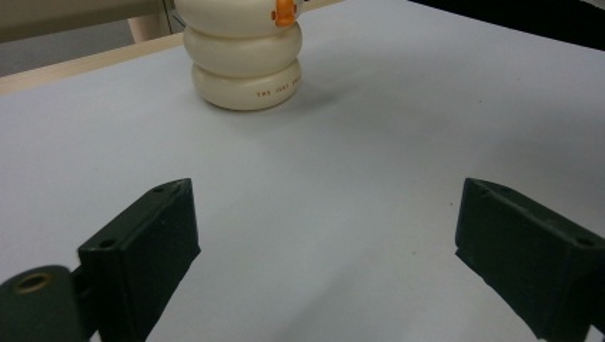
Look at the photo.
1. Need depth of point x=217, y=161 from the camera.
around 23.6 centimeters
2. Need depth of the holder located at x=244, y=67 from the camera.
around 24.7 centimeters
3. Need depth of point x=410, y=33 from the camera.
around 43.8 centimeters
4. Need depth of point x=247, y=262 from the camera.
around 17.7 centimeters
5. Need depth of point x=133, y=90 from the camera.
around 30.5 centimeters
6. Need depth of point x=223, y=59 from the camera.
around 24.2 centimeters
